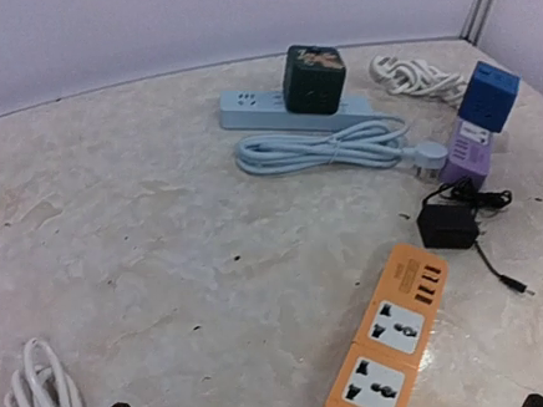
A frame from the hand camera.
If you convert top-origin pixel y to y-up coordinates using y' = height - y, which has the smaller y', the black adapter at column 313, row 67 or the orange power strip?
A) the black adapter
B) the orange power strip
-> B
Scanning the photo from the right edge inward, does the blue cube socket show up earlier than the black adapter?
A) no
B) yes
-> B
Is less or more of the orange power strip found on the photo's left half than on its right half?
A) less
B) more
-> A
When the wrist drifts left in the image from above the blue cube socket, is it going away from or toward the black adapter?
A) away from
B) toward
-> B
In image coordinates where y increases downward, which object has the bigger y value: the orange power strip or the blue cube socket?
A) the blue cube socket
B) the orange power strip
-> B
